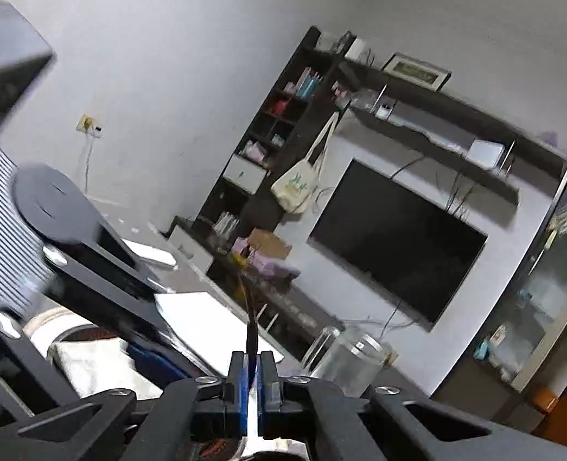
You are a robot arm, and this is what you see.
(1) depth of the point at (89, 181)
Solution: The photo places the point at (89, 181) at a depth of 2.06 m.
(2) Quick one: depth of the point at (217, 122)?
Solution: Relative to the camera, the point at (217, 122) sits at a depth of 2.54 m.
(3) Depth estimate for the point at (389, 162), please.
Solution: Along the camera's viewing axis, the point at (389, 162) is 2.56 m out.
